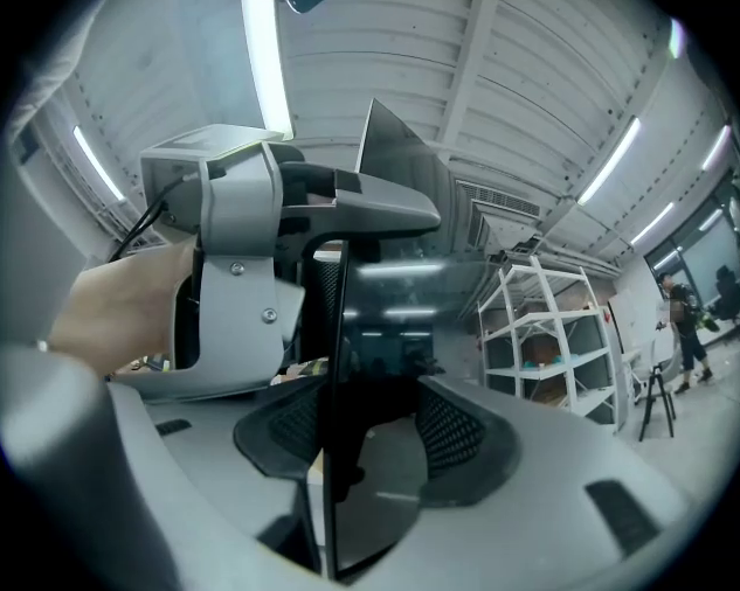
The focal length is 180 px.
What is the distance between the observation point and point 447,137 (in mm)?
1039

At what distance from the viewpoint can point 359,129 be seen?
113.7cm

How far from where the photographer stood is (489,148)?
1167 millimetres

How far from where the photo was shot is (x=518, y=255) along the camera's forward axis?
2066 millimetres

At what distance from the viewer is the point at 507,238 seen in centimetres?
183.3

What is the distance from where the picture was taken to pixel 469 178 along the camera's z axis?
1.493 metres

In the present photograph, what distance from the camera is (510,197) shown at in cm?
142.8
